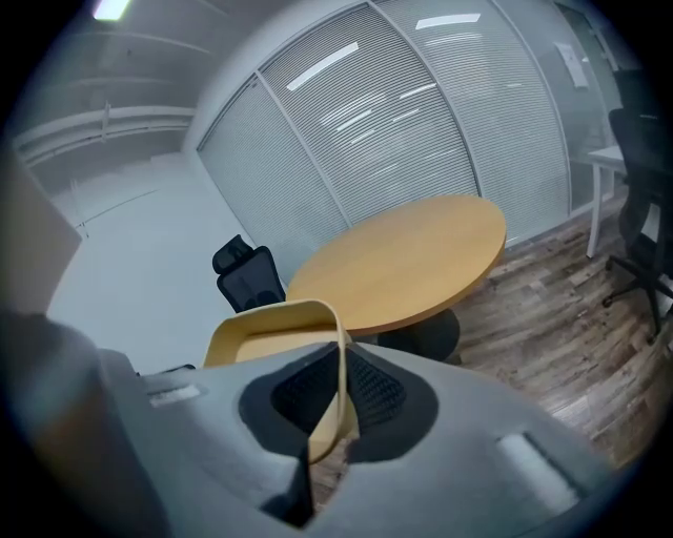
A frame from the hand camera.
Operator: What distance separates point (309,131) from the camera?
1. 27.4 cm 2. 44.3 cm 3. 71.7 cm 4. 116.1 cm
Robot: 4.
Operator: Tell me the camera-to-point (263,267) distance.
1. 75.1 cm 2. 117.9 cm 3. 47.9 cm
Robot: 2.
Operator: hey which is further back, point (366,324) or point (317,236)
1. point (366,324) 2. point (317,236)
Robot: 2.
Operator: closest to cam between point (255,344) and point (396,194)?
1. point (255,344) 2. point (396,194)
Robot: 1.
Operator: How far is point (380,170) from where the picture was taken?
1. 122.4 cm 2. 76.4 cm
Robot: 1.
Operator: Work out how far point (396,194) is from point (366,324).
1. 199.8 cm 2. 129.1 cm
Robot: 2.
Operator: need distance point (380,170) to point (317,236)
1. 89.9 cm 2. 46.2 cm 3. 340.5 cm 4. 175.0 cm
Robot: 1.
